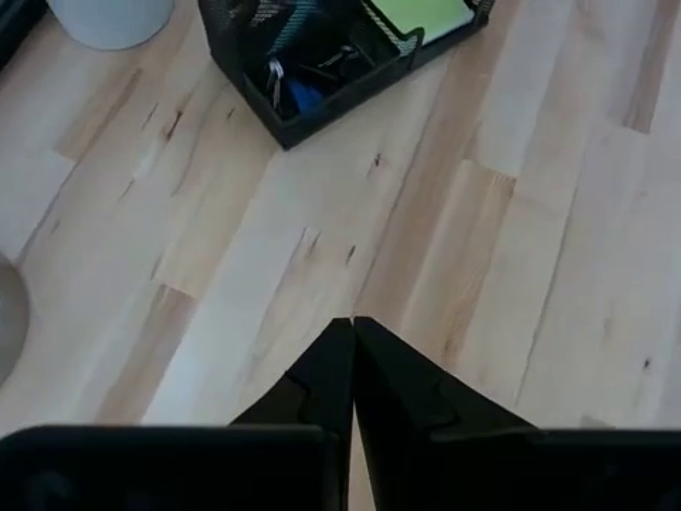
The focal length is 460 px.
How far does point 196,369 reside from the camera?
0.973ft

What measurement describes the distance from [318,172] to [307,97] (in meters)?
0.060

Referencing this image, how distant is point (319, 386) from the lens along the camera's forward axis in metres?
0.070

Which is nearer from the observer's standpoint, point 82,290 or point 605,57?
point 82,290

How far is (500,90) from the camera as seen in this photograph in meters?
0.384

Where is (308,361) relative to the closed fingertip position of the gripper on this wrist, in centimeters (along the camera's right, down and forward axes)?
(-0.9, -0.2, -3.0)

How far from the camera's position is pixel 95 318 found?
0.300m

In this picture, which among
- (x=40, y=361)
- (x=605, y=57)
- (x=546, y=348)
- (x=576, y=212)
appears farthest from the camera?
(x=605, y=57)

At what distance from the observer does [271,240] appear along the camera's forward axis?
327 mm

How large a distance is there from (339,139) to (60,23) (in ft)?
0.827

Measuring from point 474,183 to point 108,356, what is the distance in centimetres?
28.9

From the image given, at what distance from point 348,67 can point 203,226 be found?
16.8 centimetres

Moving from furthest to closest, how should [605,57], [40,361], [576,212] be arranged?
[605,57] → [576,212] → [40,361]

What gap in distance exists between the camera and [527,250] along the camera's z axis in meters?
0.344

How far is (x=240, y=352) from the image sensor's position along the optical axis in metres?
0.302

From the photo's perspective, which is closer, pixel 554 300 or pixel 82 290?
pixel 82 290

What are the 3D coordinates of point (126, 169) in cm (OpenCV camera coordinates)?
(-16.0, -6.4, 33.3)

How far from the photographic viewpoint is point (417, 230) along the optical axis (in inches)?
13.39

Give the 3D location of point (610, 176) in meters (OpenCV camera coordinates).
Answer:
(0.210, -0.061, 0.369)

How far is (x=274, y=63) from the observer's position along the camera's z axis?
1.011 ft

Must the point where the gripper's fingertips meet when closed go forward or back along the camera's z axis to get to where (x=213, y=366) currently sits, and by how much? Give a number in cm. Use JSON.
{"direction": "forward", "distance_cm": 18.9}

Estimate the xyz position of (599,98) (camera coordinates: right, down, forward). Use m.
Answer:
(0.212, -0.129, 0.390)

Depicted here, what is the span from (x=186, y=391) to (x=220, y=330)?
45 millimetres

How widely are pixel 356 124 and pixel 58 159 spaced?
22.8cm

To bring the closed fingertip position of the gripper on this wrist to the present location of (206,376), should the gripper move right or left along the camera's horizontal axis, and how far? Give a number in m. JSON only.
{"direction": "left", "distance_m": 0.092}

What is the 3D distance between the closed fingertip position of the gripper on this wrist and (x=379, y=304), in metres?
0.213

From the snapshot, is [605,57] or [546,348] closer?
[546,348]
